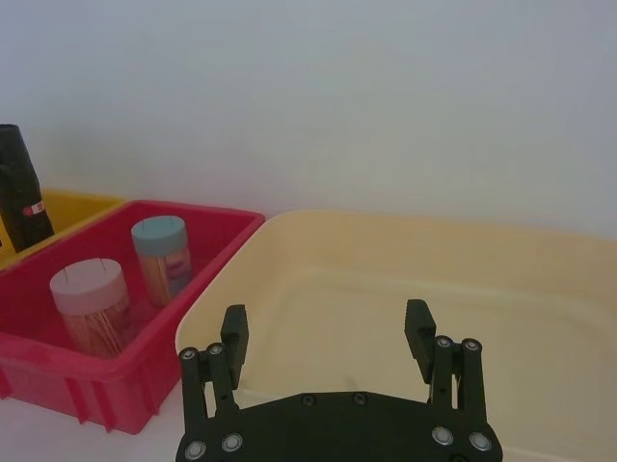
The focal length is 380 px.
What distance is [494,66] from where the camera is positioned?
0.323 m

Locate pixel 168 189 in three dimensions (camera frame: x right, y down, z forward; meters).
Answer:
(-0.176, -0.052, 0.469)

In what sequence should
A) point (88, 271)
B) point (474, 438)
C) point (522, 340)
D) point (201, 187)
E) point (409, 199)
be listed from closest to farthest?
1. point (474, 438)
2. point (88, 271)
3. point (522, 340)
4. point (409, 199)
5. point (201, 187)

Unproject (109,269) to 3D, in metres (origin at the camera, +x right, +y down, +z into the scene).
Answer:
(-0.156, 0.030, 0.292)

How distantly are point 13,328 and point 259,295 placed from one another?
212 millimetres

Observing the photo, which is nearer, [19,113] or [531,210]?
[531,210]

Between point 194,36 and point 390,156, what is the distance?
9.14 inches

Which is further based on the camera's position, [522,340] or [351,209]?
[351,209]

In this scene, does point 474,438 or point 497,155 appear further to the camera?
point 497,155

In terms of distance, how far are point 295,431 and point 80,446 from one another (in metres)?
0.232

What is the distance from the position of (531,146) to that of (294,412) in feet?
1.089

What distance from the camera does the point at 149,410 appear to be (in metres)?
0.267

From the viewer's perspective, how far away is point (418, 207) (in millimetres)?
391

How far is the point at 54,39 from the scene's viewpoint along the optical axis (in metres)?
0.414

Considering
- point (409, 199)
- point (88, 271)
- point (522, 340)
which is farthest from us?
point (409, 199)

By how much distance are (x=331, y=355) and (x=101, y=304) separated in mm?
188

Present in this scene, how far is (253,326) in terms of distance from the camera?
0.346m

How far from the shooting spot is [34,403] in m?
0.277

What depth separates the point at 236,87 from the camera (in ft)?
1.292

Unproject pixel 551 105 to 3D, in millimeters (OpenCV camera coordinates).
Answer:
(206, -107, 320)

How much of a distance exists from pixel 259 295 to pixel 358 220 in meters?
0.126

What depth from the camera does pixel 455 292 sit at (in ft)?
1.270

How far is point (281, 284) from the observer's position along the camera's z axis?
1.325ft
